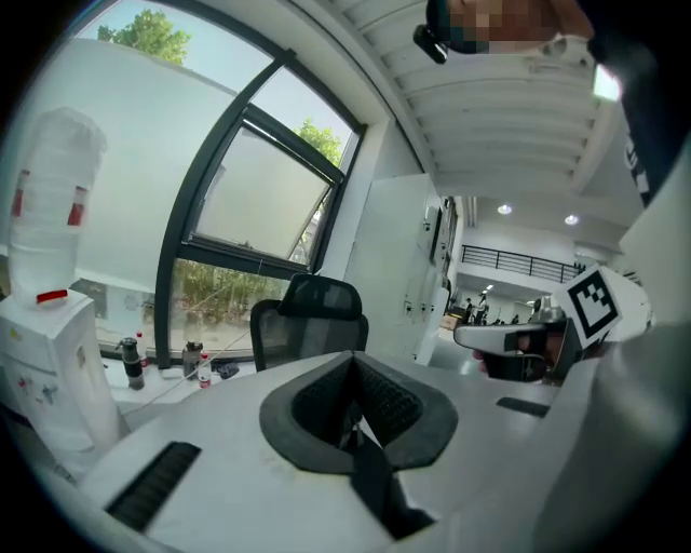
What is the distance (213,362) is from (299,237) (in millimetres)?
1080

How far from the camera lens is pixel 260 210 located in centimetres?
98.0

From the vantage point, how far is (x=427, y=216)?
2.770 ft

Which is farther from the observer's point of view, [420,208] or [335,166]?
[335,166]

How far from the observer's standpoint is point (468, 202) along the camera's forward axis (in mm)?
4729

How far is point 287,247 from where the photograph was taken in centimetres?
124.8

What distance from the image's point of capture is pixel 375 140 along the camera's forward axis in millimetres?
1123

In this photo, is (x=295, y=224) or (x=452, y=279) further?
(x=452, y=279)

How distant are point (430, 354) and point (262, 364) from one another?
5.899ft

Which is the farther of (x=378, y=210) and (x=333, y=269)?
(x=333, y=269)

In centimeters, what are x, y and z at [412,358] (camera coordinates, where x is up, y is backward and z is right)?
(-70.8, -124.2, 55.3)

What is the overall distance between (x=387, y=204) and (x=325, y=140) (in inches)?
30.85

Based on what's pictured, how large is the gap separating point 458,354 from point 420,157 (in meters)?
3.311

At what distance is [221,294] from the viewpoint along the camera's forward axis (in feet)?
2.785

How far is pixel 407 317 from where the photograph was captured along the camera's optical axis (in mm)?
892

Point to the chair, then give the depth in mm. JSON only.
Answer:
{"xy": [307, 314], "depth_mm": 613}

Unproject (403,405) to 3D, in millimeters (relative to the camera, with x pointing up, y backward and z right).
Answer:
(-59, -60, 25)

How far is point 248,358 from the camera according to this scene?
0.948 metres
